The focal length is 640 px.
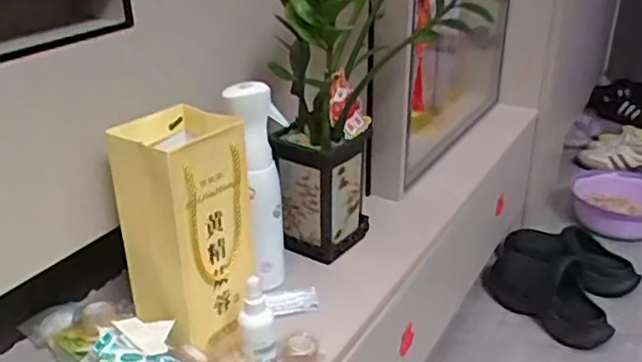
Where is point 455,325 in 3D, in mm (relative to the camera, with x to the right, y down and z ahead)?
(283, 303, 1347)

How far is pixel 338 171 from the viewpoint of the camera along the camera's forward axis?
34.77 inches

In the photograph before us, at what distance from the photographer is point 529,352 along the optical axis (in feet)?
4.10

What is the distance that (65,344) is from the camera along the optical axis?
2.391ft

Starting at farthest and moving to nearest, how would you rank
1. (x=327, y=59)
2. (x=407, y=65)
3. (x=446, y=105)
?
(x=446, y=105), (x=407, y=65), (x=327, y=59)

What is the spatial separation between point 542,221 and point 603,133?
22.94 inches

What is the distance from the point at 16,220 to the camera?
102.2 centimetres

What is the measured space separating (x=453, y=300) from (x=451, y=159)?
18.29 inches

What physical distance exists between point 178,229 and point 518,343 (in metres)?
0.86

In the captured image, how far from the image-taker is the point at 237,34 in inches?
35.22

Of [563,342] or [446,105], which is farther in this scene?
[446,105]

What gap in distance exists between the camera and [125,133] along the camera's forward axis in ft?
2.21

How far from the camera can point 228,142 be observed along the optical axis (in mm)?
664

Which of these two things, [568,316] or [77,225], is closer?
[77,225]

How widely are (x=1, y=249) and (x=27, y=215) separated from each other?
6.8cm

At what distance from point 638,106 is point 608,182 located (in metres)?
0.68

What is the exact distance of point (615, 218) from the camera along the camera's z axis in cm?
154.2

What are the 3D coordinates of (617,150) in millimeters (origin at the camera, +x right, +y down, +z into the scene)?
(870, -90, 1880)

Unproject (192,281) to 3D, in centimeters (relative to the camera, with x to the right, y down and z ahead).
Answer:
(-13.7, 10.7, 68.5)

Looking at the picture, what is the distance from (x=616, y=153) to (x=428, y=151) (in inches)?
38.85

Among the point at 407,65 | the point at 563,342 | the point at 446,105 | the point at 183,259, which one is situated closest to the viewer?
the point at 183,259

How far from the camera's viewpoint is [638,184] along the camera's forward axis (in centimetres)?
163.4

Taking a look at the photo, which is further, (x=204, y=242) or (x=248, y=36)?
(x=248, y=36)
